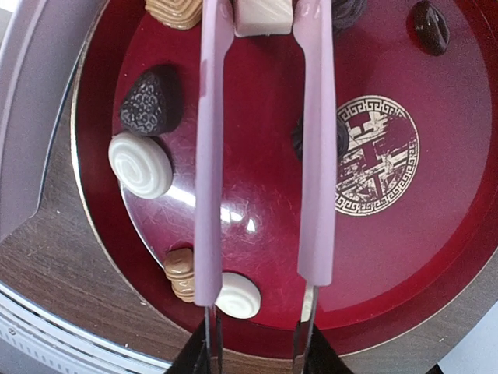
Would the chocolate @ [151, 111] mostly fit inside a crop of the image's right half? No.
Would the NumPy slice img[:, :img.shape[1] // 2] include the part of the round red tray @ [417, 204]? No.
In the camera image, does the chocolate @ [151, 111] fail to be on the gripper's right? Yes.
